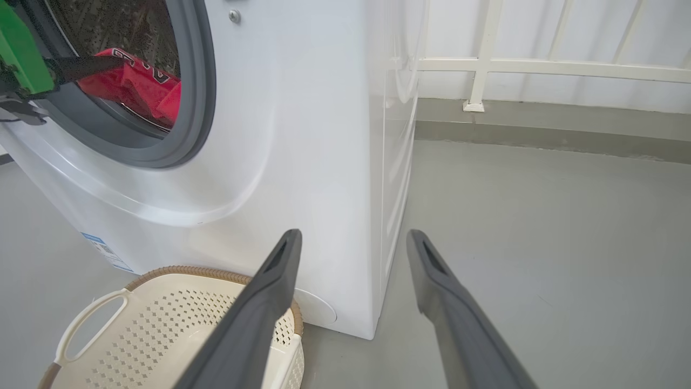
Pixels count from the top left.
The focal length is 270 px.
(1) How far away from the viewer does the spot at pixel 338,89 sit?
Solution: around 6.6 inches
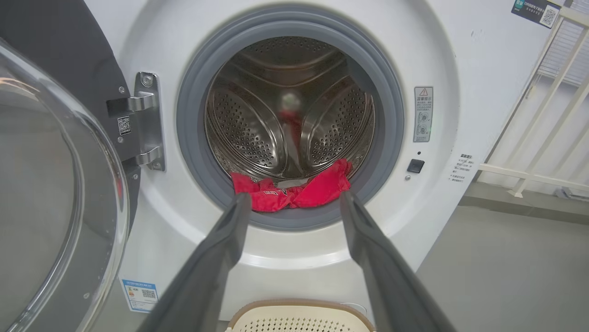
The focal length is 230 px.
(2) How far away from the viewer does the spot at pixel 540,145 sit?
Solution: around 47.5 inches
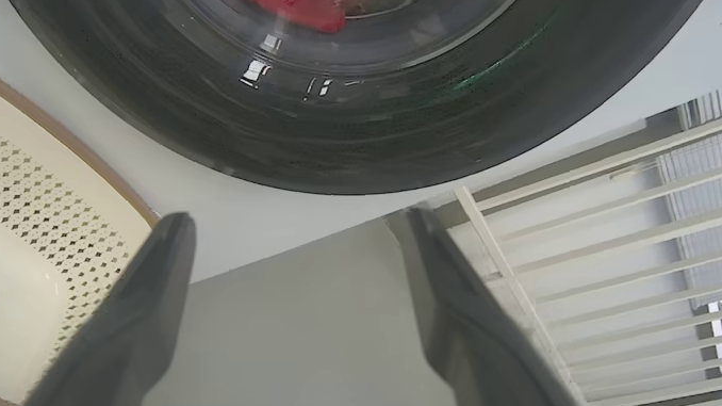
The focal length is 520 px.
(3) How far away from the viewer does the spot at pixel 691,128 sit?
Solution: around 54.9 inches
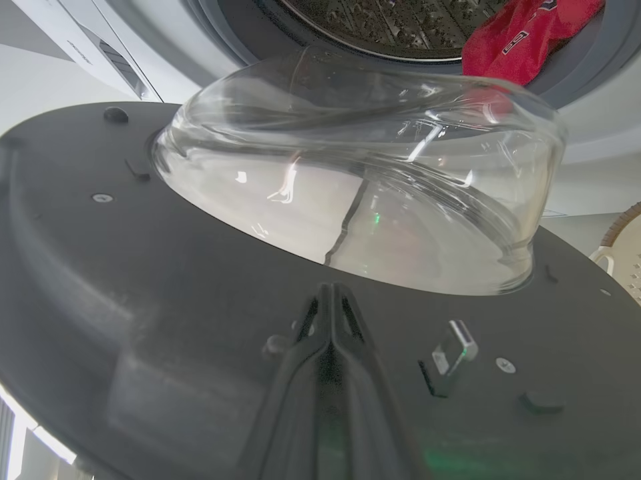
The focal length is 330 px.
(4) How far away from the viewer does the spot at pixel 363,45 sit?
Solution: around 13.7 inches
